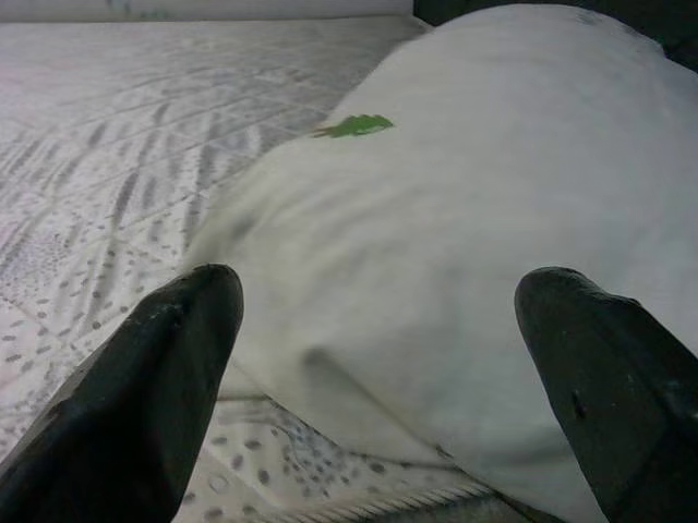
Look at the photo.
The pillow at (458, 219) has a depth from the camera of 22 centimetres.
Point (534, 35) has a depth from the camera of 35 centimetres.
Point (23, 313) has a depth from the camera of 33 centimetres.
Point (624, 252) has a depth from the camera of 19 centimetres.
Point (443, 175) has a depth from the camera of 23 centimetres.
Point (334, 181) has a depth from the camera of 25 centimetres.
